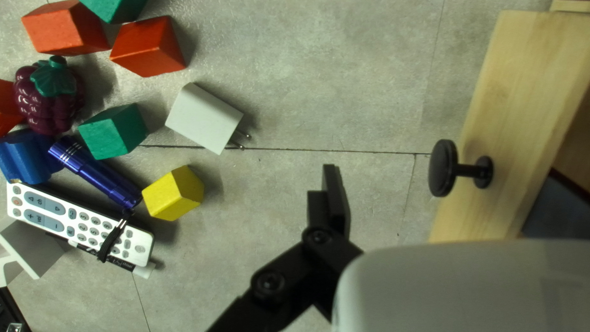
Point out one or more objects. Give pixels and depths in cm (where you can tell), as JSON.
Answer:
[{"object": "round black knob", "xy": [443, 169]}, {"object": "yellow block", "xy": [172, 192], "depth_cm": 29.3}]

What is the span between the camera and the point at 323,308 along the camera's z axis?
10.9 centimetres

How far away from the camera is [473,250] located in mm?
79

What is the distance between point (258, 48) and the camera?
26.6 cm

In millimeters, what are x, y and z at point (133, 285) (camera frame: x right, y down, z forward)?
(-199, 146, 403)

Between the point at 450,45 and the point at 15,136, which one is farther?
the point at 15,136

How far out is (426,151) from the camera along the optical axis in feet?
0.981

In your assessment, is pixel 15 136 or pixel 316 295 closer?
pixel 316 295

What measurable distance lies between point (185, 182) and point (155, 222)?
85mm

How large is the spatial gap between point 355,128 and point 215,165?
13.7cm

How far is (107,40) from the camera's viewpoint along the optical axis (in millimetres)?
268

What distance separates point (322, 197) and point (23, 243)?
366 mm

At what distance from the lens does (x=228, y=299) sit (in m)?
0.405

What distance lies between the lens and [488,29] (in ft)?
0.819

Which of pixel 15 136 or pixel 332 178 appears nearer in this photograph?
pixel 332 178

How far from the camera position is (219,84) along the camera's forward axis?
0.922ft

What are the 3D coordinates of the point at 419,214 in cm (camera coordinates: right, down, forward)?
(12.5, 4.8, 33.1)

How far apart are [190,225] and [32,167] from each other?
0.491ft
